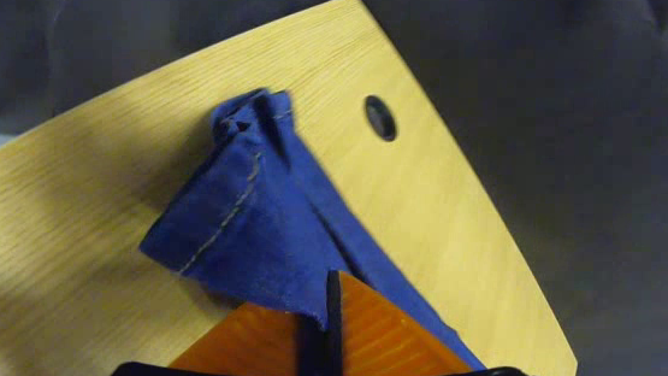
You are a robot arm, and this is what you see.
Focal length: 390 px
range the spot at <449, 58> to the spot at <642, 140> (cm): 21.4
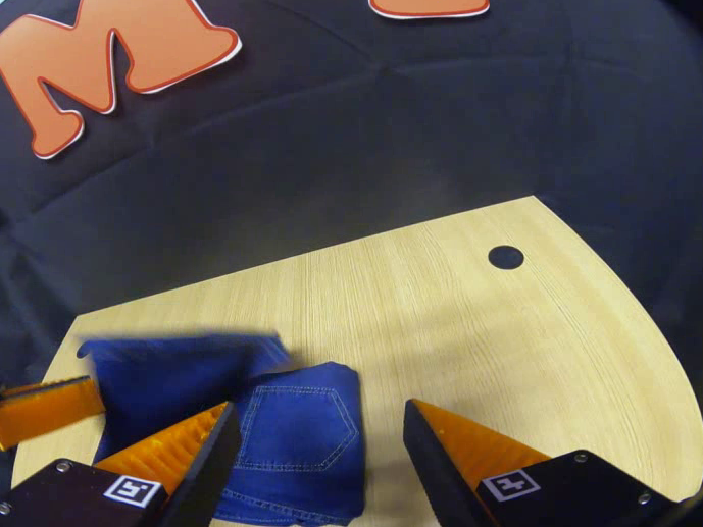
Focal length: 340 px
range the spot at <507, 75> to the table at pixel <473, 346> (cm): 40.3
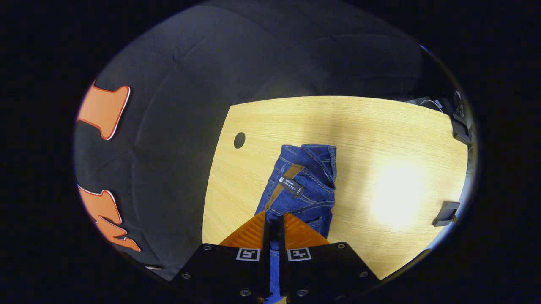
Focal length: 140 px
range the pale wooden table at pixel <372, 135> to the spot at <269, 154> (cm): 23.6
